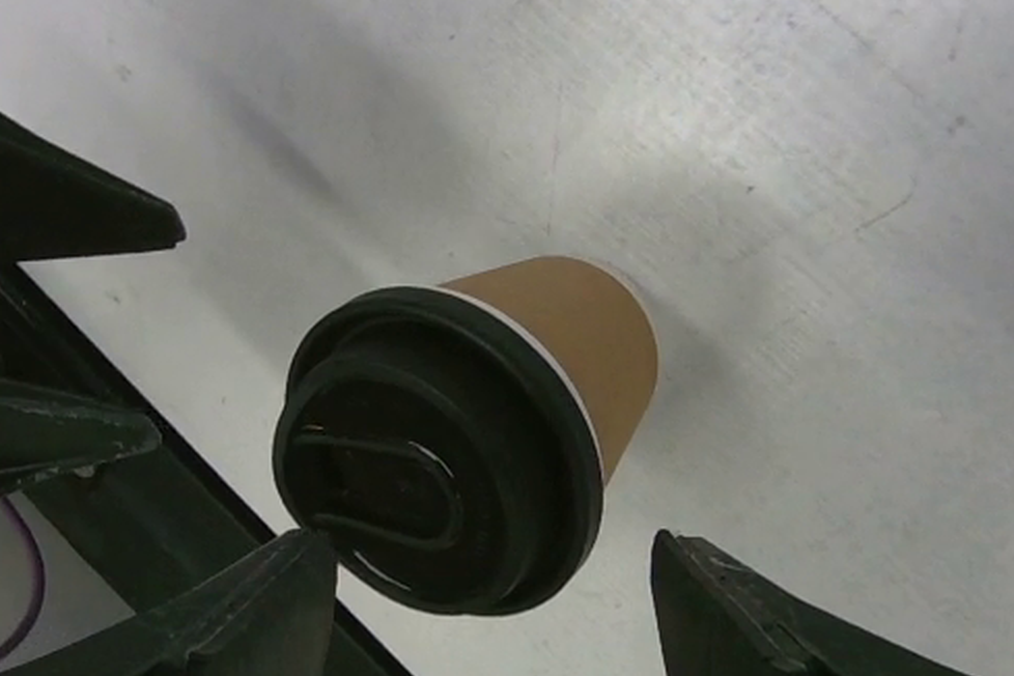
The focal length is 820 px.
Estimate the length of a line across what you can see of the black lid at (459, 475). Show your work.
True size ≈ 8.8 cm
Opposite edges: (306, 336), (570, 576)
Apparent size = √((570 - 306)² + (576 - 336)²) = 357 px
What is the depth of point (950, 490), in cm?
24.0
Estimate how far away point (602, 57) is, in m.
0.240
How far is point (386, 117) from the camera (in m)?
0.282
